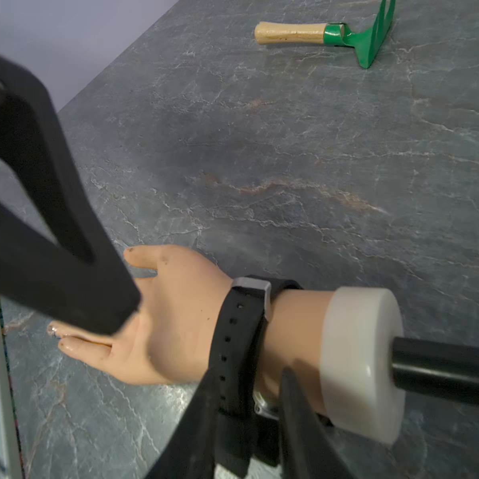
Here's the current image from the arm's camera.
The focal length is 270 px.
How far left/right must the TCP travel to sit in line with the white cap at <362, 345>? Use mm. Roughly 36 mm to the right.
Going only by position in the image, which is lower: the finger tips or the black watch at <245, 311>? In the image, the finger tips appear lower than the black watch at <245, 311>.
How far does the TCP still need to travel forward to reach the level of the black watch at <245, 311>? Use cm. About 2.3 cm, forward only.
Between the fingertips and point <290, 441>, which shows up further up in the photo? In the photo, the fingertips appear further up.
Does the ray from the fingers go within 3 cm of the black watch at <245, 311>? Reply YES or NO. YES
